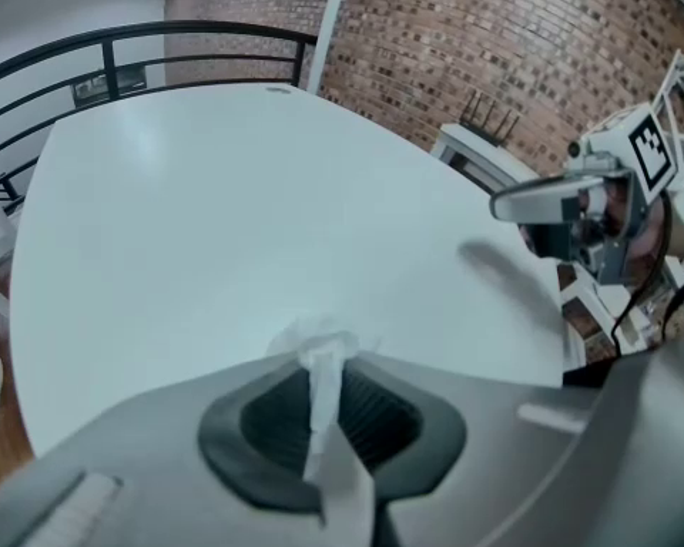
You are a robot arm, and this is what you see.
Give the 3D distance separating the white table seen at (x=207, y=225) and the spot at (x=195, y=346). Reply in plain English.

The 3D distance between the white table seen at (x=207, y=225) and the spot at (x=195, y=346) comes to 9.1 cm.

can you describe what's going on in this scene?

a robot's wrist camera looks out over a mostly bare white surface, with something thin, white and crumpled near its own gripper. another robot gripper hangs over the right edge. behind it all there's a brick wall and a black metal railing.

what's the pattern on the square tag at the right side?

black and white blocky squares

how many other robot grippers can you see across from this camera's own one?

there's one, over on the right side.

